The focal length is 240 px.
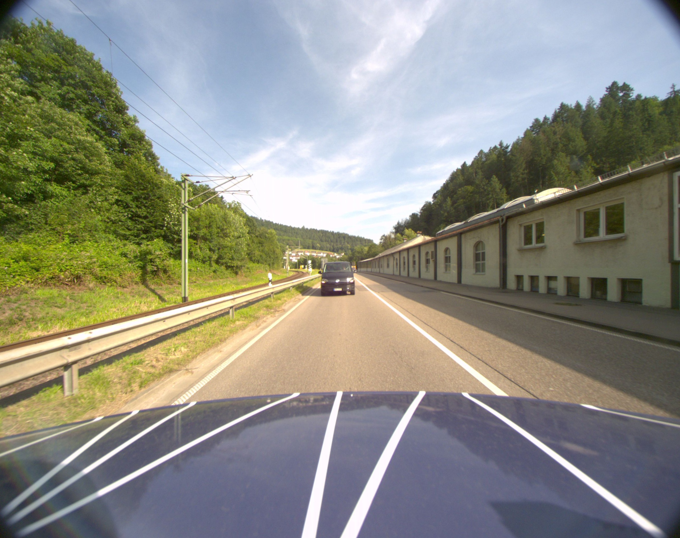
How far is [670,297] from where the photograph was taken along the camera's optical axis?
677cm

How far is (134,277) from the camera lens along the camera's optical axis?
18.0 metres

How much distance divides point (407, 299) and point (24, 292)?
58.7 ft

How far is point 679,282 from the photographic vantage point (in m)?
6.54

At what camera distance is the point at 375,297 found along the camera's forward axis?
1313cm

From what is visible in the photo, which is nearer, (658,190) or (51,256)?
(658,190)

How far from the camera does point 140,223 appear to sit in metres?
27.7

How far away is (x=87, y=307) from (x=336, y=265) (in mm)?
12756

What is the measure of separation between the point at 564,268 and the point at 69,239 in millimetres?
31214

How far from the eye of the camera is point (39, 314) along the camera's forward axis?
989 centimetres

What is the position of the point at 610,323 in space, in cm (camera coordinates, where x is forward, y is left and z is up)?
(597, -665, -134)

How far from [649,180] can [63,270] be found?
997 inches

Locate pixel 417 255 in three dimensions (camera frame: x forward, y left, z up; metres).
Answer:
(29.76, -9.45, 1.57)

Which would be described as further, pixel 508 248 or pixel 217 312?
pixel 508 248

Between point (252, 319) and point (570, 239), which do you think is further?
point (570, 239)

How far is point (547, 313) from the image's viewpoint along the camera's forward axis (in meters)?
7.37

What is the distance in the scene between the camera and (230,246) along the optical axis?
33.4 m

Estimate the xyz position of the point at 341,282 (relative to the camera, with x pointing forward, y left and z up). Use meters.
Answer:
(13.64, -0.09, -0.77)

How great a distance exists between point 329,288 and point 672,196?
1197 centimetres

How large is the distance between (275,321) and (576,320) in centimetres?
850

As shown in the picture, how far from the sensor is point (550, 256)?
1068 cm

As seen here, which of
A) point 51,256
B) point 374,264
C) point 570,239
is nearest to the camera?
point 570,239

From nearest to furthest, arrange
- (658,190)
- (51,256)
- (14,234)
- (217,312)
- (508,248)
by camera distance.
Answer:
(217,312) → (658,190) → (508,248) → (51,256) → (14,234)
